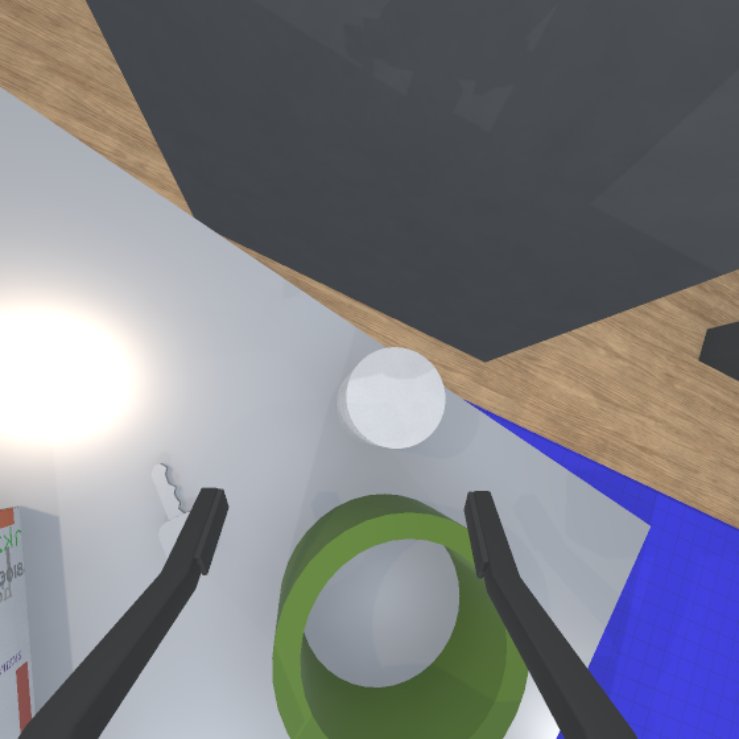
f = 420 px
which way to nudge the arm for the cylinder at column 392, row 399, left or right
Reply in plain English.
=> The side of the gripper that the cylinder at column 392, row 399 is on is the right.
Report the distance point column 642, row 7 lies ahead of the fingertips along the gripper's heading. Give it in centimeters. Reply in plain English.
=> The axial distance from the jaws to point column 642, row 7 is 29.8 centimeters.
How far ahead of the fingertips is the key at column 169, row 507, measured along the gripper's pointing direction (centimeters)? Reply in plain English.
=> The approach depth from the fingertips to the key at column 169, row 507 is about 2.7 centimeters.
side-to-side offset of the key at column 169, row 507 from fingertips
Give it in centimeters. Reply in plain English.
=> The lateral offset of the key at column 169, row 507 from the gripper fingertips is 8.1 centimeters left.
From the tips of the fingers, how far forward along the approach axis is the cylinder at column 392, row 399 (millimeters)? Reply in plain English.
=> The forward offset of the cylinder at column 392, row 399 from the gripper's fingertips along the gripper's axis is 41 millimeters.
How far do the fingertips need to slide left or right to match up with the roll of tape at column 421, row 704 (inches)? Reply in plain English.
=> Compared with the fingertips, the roll of tape at column 421, row 704 sits off to the side by 1.2 inches right.
